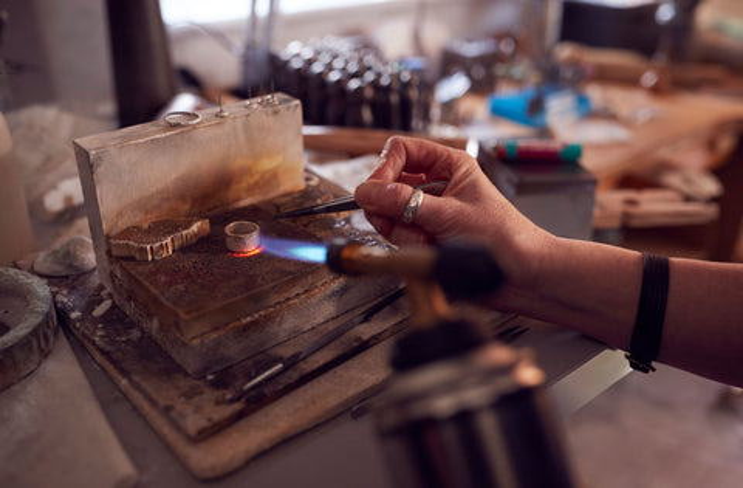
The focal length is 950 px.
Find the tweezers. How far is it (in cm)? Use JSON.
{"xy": [345, 203], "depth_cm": 58.1}
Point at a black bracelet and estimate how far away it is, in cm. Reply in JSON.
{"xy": [649, 313], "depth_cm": 54.8}
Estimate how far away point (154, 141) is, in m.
0.53
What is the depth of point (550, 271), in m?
0.56
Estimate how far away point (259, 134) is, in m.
0.58
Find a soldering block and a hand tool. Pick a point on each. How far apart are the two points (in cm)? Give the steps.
Soldering block: at (189, 166), depth ≈ 55.4 cm
Hand tool: at (315, 346), depth ≈ 52.1 cm
Gap in the image plane ≈ 12.7 cm
Depth gap = 55.4 - 52.1 = 3.3 cm
Straight-line distance = sqrt(gap in the image plane^2 + depth gap^2) = sqrt(12.7^2 + 3.3^2) = 13.1 cm
